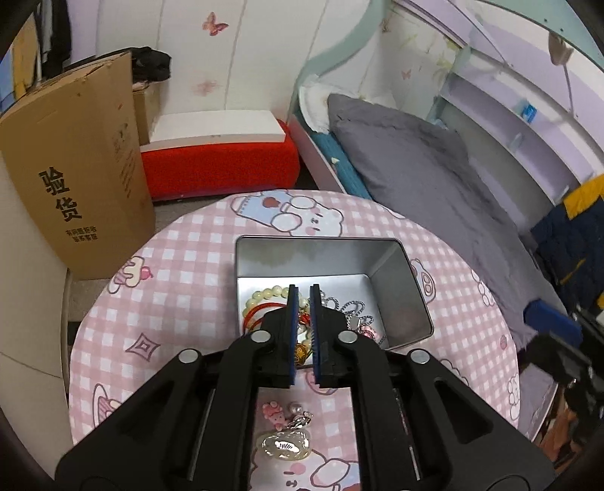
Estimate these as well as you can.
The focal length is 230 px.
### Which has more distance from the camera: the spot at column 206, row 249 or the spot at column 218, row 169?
The spot at column 218, row 169.

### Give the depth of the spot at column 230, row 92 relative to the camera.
102.9 cm.

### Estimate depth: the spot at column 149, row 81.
64.0 cm.

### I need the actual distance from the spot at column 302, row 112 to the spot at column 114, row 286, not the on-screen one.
112.7 cm.

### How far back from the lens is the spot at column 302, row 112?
106.7 cm.

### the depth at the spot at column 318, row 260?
20.3 cm.

